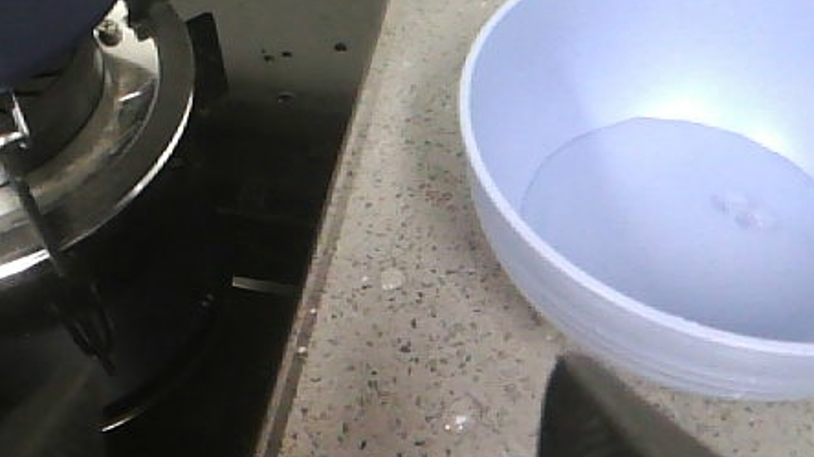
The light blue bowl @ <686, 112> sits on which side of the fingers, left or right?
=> right
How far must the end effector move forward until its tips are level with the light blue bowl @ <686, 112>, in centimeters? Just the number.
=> 20.3
